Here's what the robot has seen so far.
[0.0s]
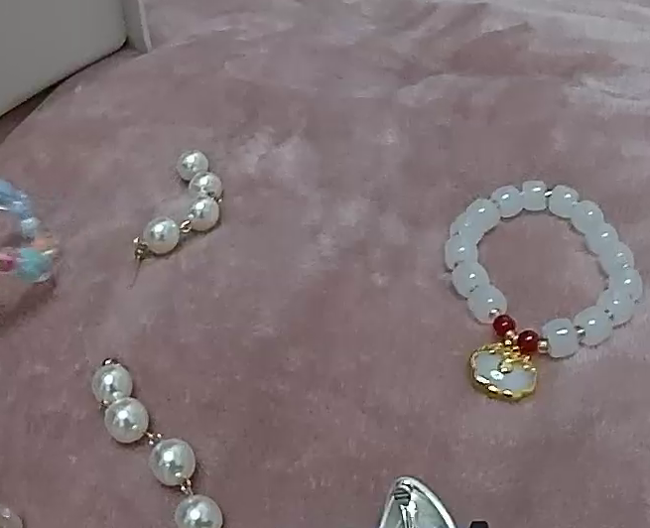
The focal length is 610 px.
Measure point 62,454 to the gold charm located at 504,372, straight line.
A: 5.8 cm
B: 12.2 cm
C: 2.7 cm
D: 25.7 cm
B
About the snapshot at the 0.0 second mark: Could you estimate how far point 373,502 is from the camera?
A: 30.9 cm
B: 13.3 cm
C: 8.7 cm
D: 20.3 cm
B
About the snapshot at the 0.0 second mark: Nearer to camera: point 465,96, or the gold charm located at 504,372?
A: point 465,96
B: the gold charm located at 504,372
B
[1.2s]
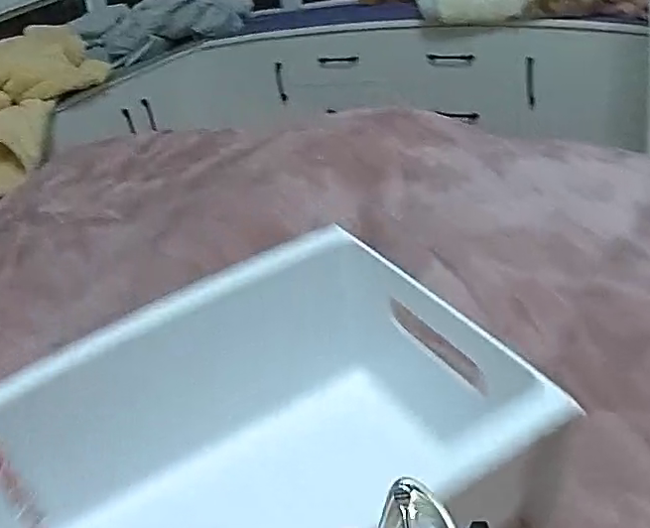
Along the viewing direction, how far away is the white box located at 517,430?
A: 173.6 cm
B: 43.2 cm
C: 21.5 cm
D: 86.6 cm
C
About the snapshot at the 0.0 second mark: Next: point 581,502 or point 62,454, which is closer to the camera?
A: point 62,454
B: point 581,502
B
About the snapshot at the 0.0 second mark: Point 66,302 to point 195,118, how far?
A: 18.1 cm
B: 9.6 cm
B
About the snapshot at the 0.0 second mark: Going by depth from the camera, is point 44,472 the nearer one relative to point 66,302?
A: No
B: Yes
B
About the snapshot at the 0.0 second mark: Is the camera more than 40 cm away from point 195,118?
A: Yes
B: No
B
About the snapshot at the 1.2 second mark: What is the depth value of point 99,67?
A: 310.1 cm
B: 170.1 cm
B
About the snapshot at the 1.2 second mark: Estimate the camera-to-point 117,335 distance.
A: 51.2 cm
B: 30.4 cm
B
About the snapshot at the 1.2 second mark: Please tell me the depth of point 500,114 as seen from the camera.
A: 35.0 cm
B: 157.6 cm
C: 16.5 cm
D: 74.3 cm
B
